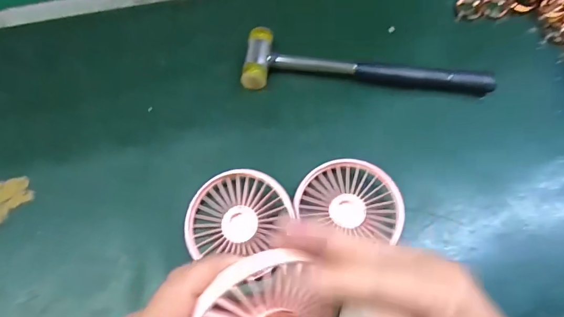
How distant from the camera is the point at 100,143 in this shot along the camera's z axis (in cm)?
35.2

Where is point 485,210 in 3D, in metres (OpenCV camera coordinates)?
(0.176, 0.045, 0.333)

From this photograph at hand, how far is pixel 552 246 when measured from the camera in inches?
12.49

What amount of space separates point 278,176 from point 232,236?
0.218 ft

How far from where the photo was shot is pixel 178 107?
1.218 feet

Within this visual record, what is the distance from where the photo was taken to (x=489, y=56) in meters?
0.40

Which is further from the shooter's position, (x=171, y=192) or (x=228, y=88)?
(x=228, y=88)

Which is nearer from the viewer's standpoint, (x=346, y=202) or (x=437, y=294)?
(x=437, y=294)

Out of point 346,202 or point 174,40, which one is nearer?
point 346,202

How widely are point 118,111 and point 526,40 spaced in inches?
16.72

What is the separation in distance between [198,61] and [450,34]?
269 mm

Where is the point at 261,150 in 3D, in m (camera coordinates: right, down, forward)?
(-0.019, -0.007, 0.357)

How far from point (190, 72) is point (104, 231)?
170 millimetres

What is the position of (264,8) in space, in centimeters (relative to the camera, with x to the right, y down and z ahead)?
(-1.9, -16.5, 42.2)

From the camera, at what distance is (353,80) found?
375mm

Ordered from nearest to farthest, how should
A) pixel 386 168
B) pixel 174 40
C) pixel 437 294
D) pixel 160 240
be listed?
pixel 437 294
pixel 160 240
pixel 386 168
pixel 174 40

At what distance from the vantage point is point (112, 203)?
33.2cm

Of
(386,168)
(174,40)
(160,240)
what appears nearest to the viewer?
(160,240)

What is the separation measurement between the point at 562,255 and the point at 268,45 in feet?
1.04

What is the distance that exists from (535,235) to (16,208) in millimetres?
444

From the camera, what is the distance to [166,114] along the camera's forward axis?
0.37 meters

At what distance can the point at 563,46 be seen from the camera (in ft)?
1.32

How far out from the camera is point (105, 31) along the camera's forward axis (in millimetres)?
405
